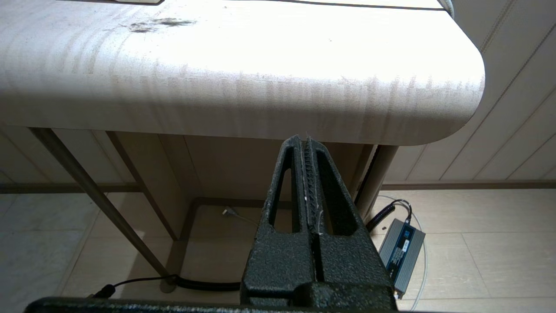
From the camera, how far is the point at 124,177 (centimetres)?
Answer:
About 89.0 cm
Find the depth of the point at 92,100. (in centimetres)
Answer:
About 23.7 cm
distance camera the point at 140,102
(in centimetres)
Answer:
About 23.2 cm
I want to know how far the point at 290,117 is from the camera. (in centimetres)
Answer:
About 23.2 cm
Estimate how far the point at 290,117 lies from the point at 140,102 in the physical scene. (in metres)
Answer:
About 0.125 m
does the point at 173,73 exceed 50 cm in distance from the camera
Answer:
No
